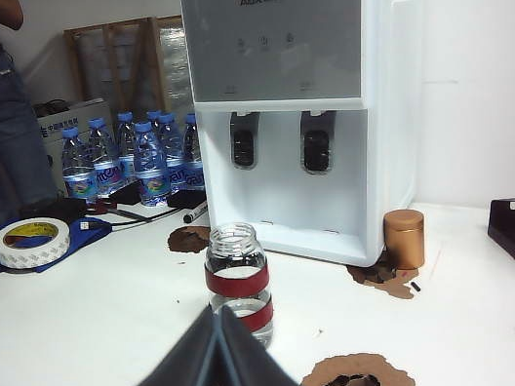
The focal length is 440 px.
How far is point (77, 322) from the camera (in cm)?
54.8
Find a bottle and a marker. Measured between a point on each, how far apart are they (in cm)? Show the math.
Bottle: pixel (149, 160), depth ~ 87.2 cm
Marker: pixel (193, 213), depth ~ 79.8 cm
Offset in the image plane ~ 13.6 cm
Depth offset = 87.2 - 79.8 = 7.4 cm
Distance = sqrt(offset in the image plane**2 + depth offset**2) = sqrt(13.6**2 + 7.4**2) = 15.5 cm
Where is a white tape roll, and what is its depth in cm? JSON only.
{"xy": [15, 257], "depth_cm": 66.6}
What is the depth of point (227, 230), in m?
0.437
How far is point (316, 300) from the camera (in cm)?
52.8
